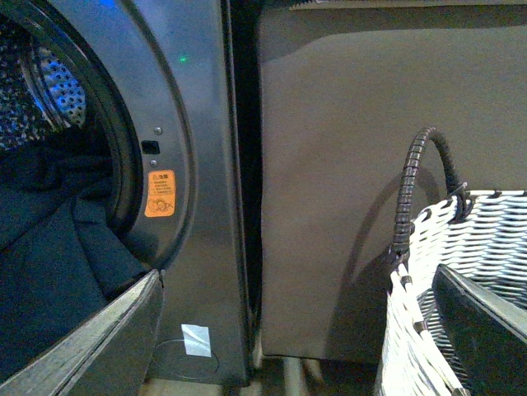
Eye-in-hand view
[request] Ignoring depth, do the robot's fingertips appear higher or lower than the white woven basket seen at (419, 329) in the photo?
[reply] Higher.
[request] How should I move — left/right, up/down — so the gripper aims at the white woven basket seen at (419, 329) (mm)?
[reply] Right 82mm, down 88mm.
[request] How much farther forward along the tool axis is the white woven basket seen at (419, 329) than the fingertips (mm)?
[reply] ~51mm.
